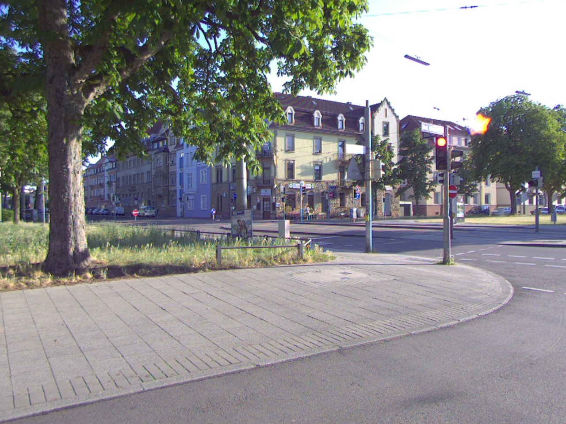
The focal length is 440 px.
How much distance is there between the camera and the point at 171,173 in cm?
7760

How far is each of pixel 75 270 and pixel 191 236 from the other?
6.33m

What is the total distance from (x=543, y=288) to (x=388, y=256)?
13.9 ft

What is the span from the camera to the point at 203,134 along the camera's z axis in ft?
40.7

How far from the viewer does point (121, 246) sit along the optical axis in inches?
460

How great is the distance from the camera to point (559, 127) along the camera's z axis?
6362cm

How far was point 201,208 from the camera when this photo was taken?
67720mm

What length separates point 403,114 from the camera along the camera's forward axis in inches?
3118

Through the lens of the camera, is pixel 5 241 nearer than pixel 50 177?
No

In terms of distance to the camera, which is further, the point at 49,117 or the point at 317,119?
the point at 317,119

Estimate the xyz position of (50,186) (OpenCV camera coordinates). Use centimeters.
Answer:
(-405, -42, 741)

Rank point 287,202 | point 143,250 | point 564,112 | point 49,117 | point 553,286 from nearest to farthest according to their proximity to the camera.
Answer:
point 49,117
point 553,286
point 143,250
point 287,202
point 564,112

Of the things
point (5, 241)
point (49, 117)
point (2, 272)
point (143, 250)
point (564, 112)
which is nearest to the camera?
point (2, 272)

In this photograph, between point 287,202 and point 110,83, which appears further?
point 287,202

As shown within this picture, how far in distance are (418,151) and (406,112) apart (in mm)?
32323

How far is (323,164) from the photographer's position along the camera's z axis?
60171 mm

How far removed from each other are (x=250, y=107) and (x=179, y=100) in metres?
2.43

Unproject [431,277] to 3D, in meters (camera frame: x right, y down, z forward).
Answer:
(2.76, 1.17, 8.32)

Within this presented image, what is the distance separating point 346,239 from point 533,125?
49.7 m

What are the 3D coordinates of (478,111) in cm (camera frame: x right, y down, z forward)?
(2655, -1324, 6004)

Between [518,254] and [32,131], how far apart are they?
46.6 feet

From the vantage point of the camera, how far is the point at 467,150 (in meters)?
67.9

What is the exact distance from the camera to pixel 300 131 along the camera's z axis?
2279 inches
